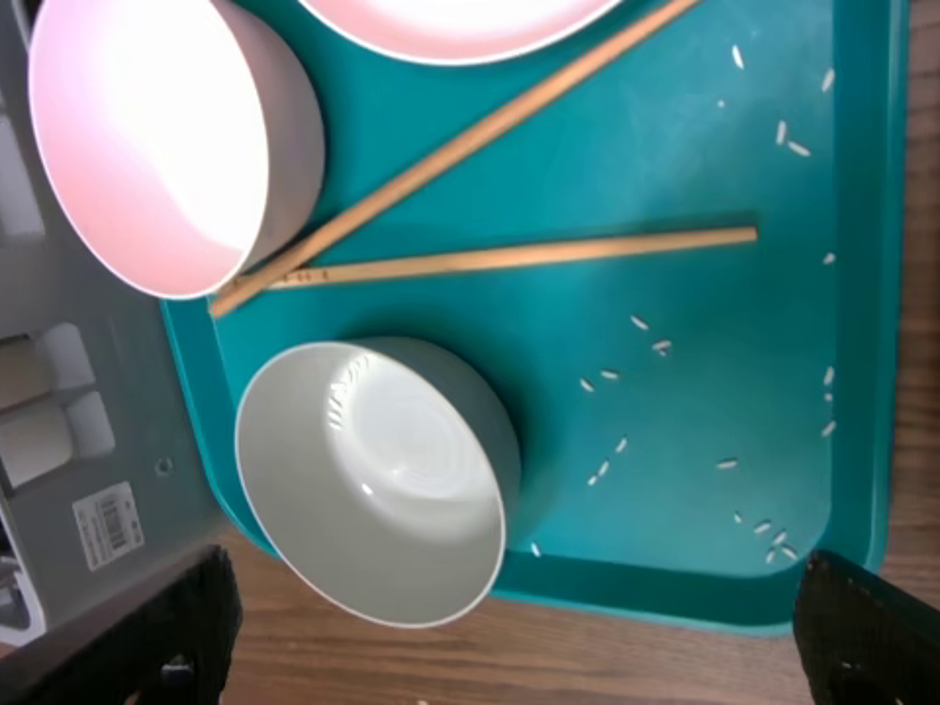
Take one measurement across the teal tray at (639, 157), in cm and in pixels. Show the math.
Real size: about 25.0 cm
Opposite edges: (261, 297), (895, 319)
Size in pixels = sqrt((895 - 261)^2 + (319 - 297)^2) = 634 px
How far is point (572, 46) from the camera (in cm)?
20.6
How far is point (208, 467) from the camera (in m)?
0.319
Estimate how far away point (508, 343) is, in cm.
24.9
